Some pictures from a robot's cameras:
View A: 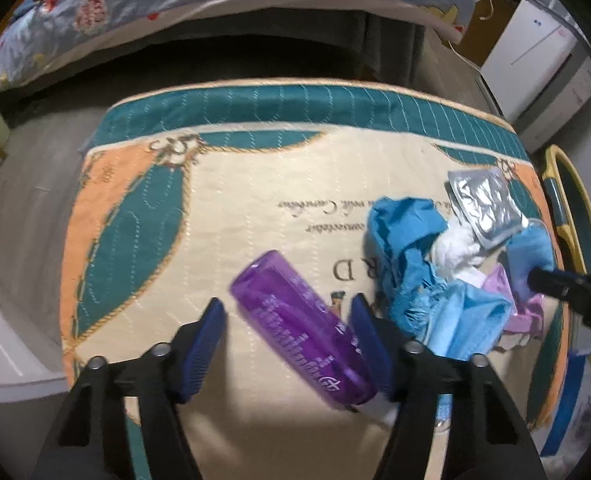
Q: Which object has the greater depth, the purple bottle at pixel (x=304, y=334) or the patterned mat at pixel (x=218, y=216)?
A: The patterned mat is further.
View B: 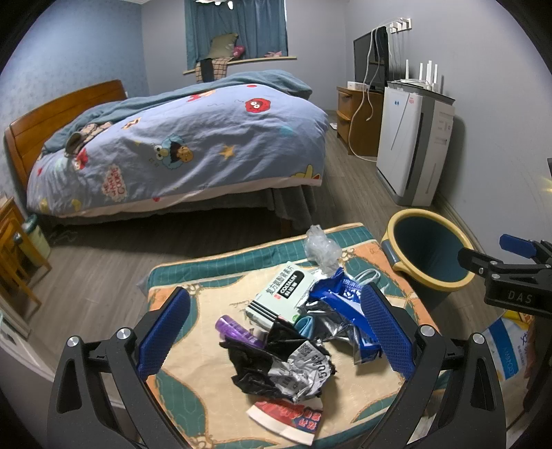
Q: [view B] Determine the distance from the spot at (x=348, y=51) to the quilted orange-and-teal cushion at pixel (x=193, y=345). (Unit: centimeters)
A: roughly 332.2 cm
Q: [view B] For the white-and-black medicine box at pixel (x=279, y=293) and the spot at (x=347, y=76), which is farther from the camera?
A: Looks like the spot at (x=347, y=76).
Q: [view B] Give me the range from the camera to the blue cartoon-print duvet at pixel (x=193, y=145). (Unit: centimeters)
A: Depth: 59.1 cm.
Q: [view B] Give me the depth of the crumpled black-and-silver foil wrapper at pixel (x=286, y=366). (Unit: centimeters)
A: Depth: 20.7 cm.
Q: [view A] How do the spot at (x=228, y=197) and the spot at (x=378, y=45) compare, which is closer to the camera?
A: Closer: the spot at (x=228, y=197)
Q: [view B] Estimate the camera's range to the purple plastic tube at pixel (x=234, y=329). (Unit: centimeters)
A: The purple plastic tube at pixel (x=234, y=329) sits about 29.6 cm away.
